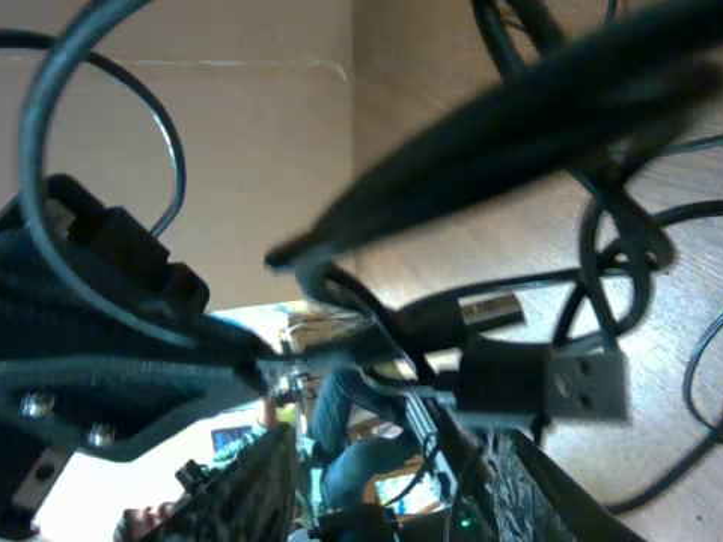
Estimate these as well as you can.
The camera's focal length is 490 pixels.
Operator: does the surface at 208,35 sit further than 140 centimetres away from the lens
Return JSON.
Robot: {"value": false}
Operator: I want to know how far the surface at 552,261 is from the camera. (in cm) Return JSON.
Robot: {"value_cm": 32}
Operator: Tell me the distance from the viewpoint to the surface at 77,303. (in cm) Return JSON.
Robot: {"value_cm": 13}
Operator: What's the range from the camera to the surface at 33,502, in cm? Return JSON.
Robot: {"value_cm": 16}
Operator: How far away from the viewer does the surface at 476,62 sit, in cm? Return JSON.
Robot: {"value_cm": 38}
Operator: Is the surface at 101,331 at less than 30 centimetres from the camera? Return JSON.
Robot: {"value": true}
